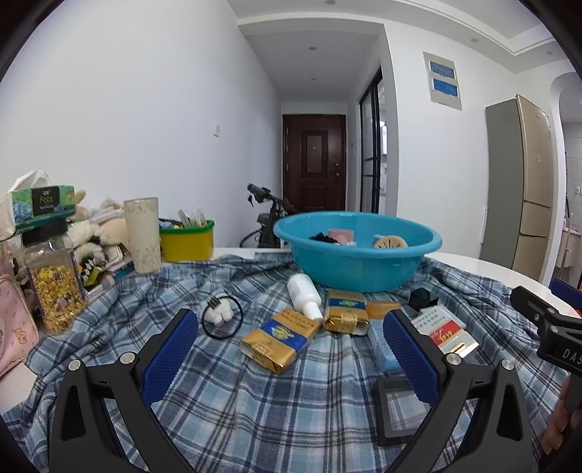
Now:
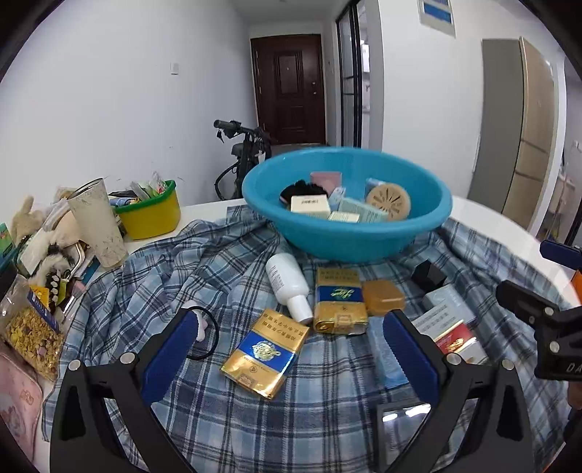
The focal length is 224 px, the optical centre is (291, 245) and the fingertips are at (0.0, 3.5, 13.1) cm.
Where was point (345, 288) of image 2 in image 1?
[350, 301]
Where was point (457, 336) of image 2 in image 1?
[446, 329]
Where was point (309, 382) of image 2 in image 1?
[316, 365]
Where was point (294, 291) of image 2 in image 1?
[309, 298]
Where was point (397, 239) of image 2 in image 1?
[395, 261]
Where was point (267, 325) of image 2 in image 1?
[285, 316]
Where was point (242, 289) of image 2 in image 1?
[266, 296]
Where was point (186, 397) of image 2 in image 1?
[201, 362]
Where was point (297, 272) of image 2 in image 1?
[313, 287]
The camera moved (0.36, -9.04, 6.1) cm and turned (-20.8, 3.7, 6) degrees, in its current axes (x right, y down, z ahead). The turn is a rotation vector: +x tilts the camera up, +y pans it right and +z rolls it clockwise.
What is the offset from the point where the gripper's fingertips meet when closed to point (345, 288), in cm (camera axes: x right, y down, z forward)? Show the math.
In image 1: (350, 301)
Lens distortion: small
Without the rotation = (350, 301) rotated by (20.8, -3.7, -6) degrees = (335, 213)
Parallax in y = 213 − 288 = -75 px
Pixels from centre = 213 − 245 = -32 px
Depth = (focal length × move down − pixels from centre × move ahead) ÷ parallax = (224 × (-9.04) − (-32) × 6.1) ÷ (-75) = (-2024.96 − (-195.2)) ÷ (-75) = -1829.76 ÷ (-75) = 24.4 cm
Right of the camera ≈ 6.1 cm
Down from the camera ≈ 4.8 cm
From the fingertips = (right, down, depth) − fingertips = (6.1, 4.8, 24.4) − (0.0, 3.5, 13.1) = (6.1, 1.3, 11.3) cm
Between the fingers? no
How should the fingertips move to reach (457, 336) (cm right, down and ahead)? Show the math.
In image 1: (446, 329)
Lens distortion: too large to triangulate
Estimated depth ≈ 16.4 cm
Right of the camera ≈ 16.6 cm
Down from the camera ≈ 9.0 cm
From the fingertips = (right, down, depth) − fingertips = (16.6, 9.0, 16.4) − (0.0, 3.5, 13.1) = (16.6, 5.5, 3.3) cm
Between the fingers? no
